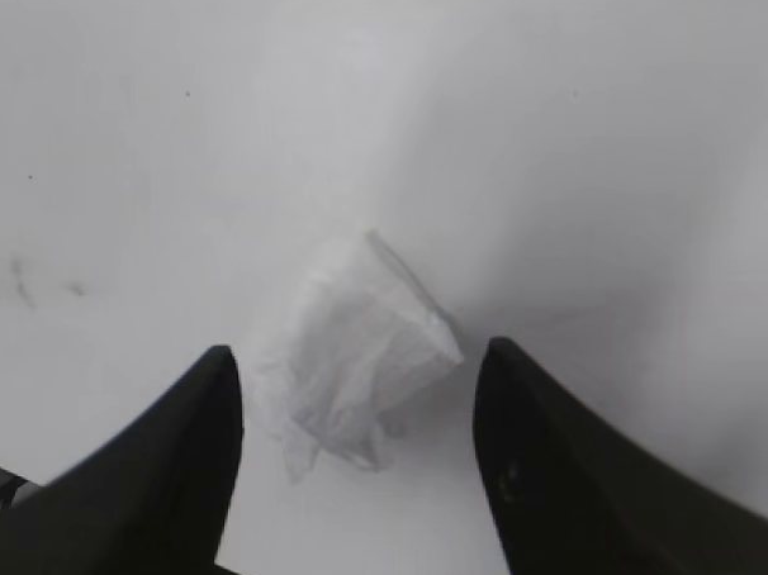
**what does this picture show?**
a crumpled, thin white piece of material lies on a pale surface between two dark gripper fingers.

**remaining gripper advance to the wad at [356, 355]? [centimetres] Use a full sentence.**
The along-axis distance from the fingertips to the wad at [356, 355] works out to 5.5 cm.

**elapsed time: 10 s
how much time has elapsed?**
10 seconds have elapsed.

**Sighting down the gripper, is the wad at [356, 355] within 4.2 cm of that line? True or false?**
True.

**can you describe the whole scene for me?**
two dark gripper fingers reach in from the bottom of the view, with a crumpled whitish scrap between them. the surface underneath is pale and mostly bare, with a few small dark specks and smudges on the left. a soft shadow falls across the right side.

